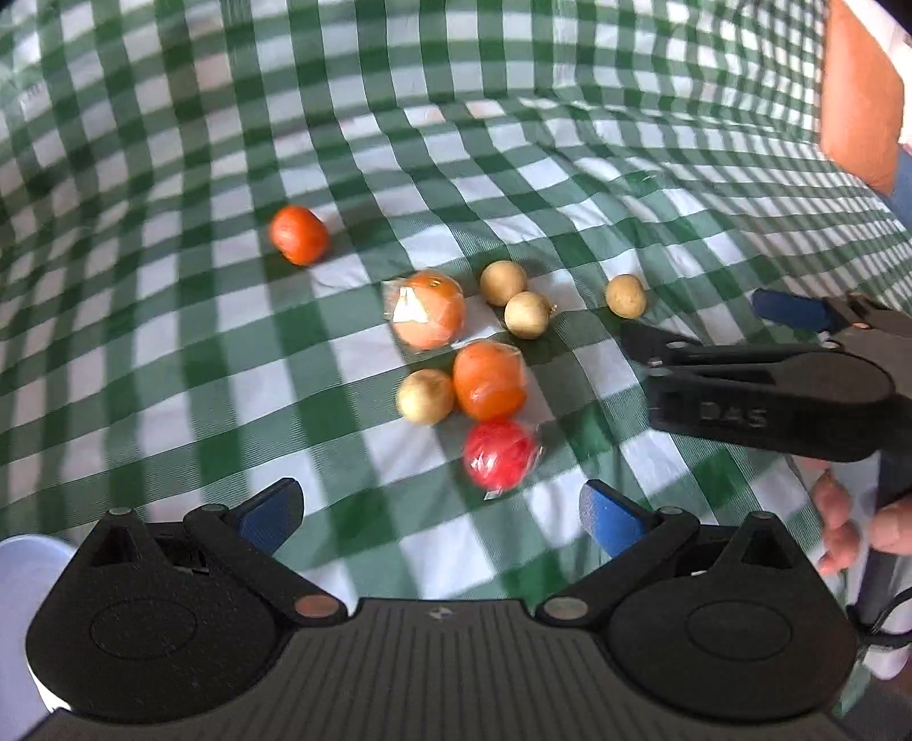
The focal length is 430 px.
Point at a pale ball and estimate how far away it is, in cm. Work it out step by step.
Location: (425, 397)
Opposite edges: (396, 404), (453, 391)
Span in the image = √((453 − 396)² + (404 − 391)²) = 58 px
True span ≈ 2.7 cm
Distance from the camera = focal length × true span ÷ span in the image = 430 × 2.7 ÷ 58 = 20.0 cm
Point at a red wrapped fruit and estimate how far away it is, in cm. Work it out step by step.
Location: (500, 455)
Opposite edges: (466, 470), (533, 437)
Span in the image = √((533 − 466)² + (470 − 437)²) = 75 px
True span ≈ 3.2 cm
Distance from the camera = focal length × true span ÷ span in the image = 430 × 3.2 ÷ 75 = 18.3 cm
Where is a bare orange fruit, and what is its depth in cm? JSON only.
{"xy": [300, 235], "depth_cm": 22.4}
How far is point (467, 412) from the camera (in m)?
0.19
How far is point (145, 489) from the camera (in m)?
0.17
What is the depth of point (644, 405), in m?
0.21
